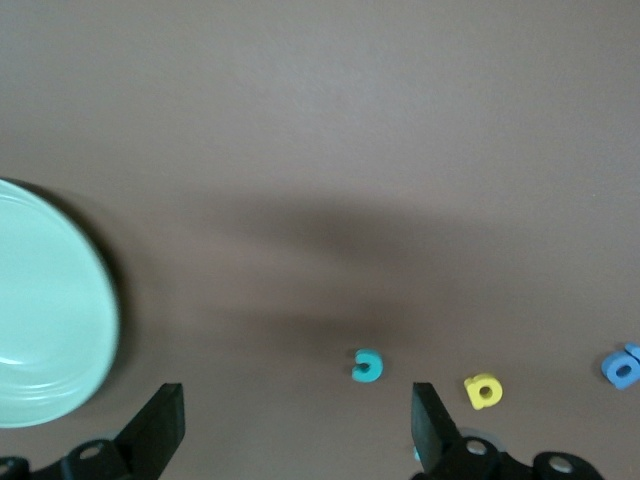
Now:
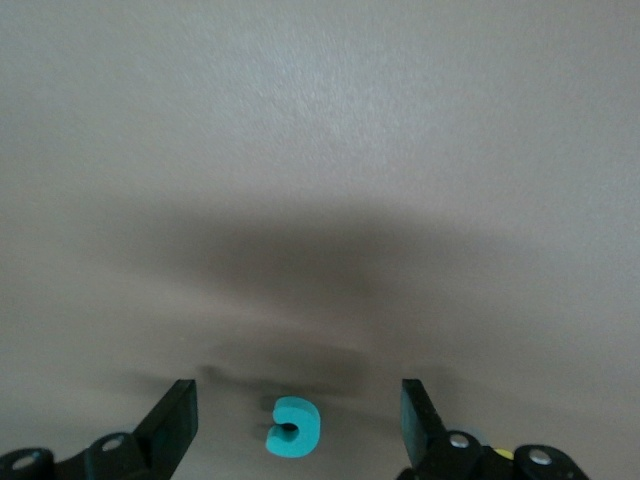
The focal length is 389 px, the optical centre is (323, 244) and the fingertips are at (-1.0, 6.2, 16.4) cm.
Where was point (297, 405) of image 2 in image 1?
[368, 352]
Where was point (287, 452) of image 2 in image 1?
[364, 379]
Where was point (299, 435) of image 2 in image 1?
[370, 368]
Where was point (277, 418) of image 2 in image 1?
[357, 361]
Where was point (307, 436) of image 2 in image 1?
[375, 368]
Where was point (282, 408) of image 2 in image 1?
[359, 355]
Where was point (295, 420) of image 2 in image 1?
[367, 361]
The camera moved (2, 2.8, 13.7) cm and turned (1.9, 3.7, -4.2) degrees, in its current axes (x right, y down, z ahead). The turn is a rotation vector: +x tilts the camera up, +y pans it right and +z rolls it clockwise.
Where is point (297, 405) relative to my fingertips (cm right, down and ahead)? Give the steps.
In image 1: (368, 352)
Lens distortion: small
With the camera's turn undone = (368, 352) rotated by (-1.9, -3.7, 4.2) degrees = (335, 368)
Disparity in x = 335 - 297 = 38 px
Pixels from centre = 335 - 323 = 12 px
Depth = (focal length × move right - pixels from centre × move ahead) / disparity = (389 × 2 - 12 × 13.7) / 38 = (778 - 164.4) / 38 = 613.6 / 38 = 16.1 cm
Right of the camera = (x - centre x) × depth / focal length = (297 - 323) × 16.1 / 389 = -1.1 cm
Down from the camera = (y - centre y) × depth / focal length = (405 - 244) × 16.1 / 389 = 6.7 cm
From the fingertips = (right, down, depth) - fingertips = (-1.1, 6.7, 16.1) - (-1.0, 6.2, 16.4) = (-0.1, 0.5, -0.3) cm
Between the fingers? yes
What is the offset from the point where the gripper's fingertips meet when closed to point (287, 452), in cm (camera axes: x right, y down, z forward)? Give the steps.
In image 1: (364, 379)
Lens distortion: small
With the camera's turn undone = (364, 379) rotated by (-1.9, -3.7, 4.2) degrees = (329, 395)
Disparity in y = 395 - 452 = -57 px
Pixels from centre = 395 - 244 = 151 px
Depth = (focal length × move down - pixels from centre × move ahead) / disparity = (389 × 2.8 - 151 × 13.7) / (-57) = (1089.2 - 2068.7) / (-57) = -979.5 / (-57) = 17.2 cm
Right of the camera = (x - centre x) × depth / focal length = (287 - 323) × 17.2 / 389 = -1.6 cm
Down from the camera = (y - centre y) × depth / focal length = (452 - 244) × 17.2 / 389 = 9.2 cm
From the fingertips = (right, down, depth) - fingertips = (-1.6, 9.2, 17.2) - (-1.0, 6.2, 16.4) = (-0.6, 3.0, 0.8) cm
Between the fingers? no
